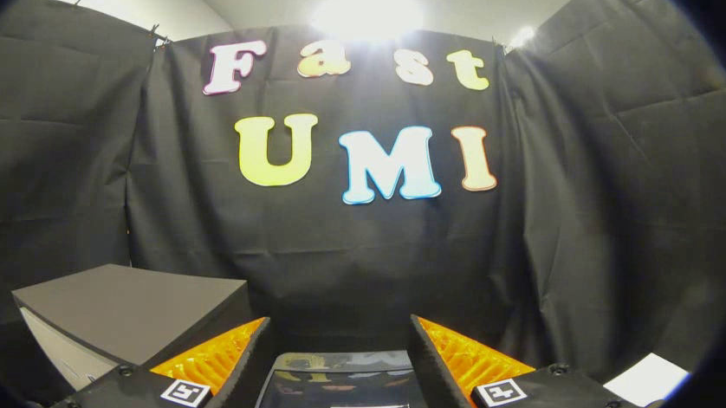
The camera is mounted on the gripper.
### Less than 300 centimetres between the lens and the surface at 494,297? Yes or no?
Yes

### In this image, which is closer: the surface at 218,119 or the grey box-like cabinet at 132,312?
The grey box-like cabinet at 132,312 is nearer the lens.

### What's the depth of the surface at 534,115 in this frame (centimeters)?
Approximately 98.6 centimetres.

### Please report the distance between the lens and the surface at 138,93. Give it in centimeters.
Roughly 83.0 centimetres from the viewpoint.

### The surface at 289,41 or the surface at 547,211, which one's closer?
The surface at 547,211 is in front.

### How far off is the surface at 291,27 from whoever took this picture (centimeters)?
It's 109.1 centimetres away.

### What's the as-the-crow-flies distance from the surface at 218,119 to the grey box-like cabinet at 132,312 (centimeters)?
About 94.4 centimetres.

